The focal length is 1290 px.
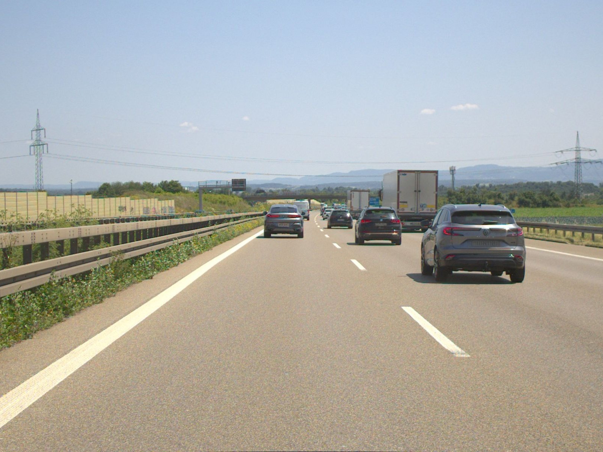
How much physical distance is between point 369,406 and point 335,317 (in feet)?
24.6

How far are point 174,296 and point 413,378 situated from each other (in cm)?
1024

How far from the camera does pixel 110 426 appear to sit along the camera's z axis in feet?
29.0

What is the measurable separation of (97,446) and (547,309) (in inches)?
481

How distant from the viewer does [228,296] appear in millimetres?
21246

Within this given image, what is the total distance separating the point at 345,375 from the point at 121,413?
2818 millimetres

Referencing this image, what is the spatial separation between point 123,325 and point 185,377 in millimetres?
4816

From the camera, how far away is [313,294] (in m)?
21.9

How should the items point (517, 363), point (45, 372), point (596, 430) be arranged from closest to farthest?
point (596, 430) → point (45, 372) → point (517, 363)

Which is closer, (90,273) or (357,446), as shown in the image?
(357,446)

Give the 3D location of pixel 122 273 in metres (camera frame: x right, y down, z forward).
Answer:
(-2.97, 0.78, 21.50)

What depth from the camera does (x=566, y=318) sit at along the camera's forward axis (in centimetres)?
1754

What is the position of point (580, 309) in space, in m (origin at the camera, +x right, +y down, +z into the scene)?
(4.14, 1.22, 19.11)

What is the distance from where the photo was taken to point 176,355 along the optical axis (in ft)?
42.6

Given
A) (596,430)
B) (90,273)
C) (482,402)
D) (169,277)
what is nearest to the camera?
(596,430)

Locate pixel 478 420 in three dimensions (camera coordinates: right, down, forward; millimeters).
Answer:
(1258, 1381, 9203)

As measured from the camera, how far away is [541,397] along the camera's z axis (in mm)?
10358

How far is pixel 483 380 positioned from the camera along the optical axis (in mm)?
11275

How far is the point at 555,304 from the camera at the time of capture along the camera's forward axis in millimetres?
20020

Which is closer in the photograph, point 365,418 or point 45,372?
point 365,418

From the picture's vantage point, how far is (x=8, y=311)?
1477 cm

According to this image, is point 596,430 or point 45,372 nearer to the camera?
point 596,430

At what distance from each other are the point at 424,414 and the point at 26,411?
2925mm
